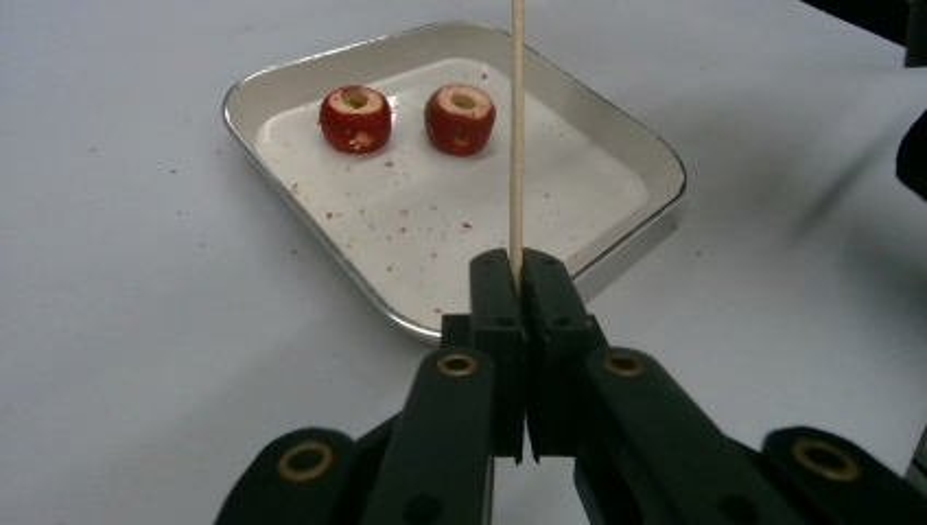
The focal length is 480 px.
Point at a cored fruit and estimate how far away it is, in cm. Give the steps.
Position in the image: (355, 114)
Edge pixels: (320, 119), (390, 119)
Apparent size = 390 - 320 = 70 px
Physical size ~ 2.7 cm
Depth = focal length * physical size / apparent size = 480 * 2.7 / 70 = 18.5 cm
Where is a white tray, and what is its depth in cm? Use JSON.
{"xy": [403, 206], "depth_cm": 18.3}
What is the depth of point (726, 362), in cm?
16.7
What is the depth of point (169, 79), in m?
0.212
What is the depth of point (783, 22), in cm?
36.8
